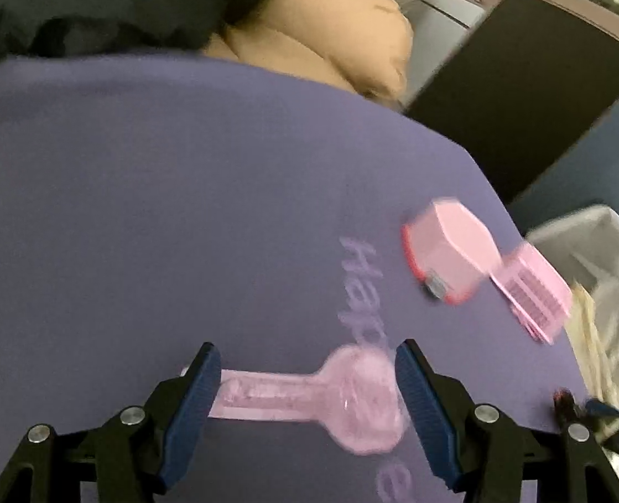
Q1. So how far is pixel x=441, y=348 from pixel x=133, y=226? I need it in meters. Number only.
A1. 0.174

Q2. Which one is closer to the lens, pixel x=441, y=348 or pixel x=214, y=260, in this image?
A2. pixel x=214, y=260

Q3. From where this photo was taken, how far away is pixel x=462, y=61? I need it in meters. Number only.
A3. 0.644

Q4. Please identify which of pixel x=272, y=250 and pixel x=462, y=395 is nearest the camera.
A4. pixel x=462, y=395

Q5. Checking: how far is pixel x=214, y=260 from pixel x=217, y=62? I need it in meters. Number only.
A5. 0.200

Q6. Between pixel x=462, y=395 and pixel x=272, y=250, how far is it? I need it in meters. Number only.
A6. 0.113

